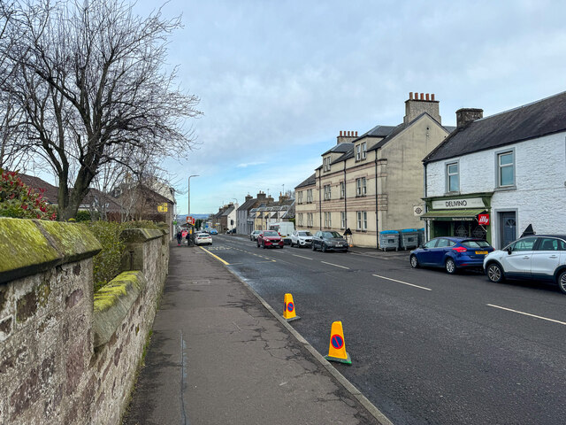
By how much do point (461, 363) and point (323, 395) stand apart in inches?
96.0

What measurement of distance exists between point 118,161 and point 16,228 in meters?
9.25

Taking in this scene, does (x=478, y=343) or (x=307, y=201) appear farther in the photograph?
(x=307, y=201)

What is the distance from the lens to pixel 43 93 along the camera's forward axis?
30.5 ft

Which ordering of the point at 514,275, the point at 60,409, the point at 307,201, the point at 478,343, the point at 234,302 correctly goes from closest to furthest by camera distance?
the point at 60,409 < the point at 478,343 < the point at 234,302 < the point at 514,275 < the point at 307,201

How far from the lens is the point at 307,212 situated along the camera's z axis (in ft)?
158

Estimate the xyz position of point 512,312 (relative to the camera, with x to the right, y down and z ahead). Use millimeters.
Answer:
(5241, 2292, 8703)

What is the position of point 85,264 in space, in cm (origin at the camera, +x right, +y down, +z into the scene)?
(-141, 37, 271)

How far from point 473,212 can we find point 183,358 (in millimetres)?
18902

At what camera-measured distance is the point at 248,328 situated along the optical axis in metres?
7.57

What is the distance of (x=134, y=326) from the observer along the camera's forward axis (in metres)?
4.70

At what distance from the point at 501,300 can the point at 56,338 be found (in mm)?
10845

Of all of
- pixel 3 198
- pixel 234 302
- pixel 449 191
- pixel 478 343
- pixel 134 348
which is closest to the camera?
pixel 3 198

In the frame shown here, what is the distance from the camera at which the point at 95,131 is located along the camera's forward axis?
30.9ft

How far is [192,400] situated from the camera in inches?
173

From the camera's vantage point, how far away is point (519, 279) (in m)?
12.6

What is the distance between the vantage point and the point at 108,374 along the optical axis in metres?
3.24

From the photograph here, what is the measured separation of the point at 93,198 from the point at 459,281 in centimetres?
1584

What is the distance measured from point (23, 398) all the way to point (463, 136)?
25881mm

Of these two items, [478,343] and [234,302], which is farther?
[234,302]

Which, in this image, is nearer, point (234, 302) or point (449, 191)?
point (234, 302)

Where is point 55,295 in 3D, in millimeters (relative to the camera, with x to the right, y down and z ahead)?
(-1276, 463, 2135)

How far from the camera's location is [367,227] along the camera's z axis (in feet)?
107
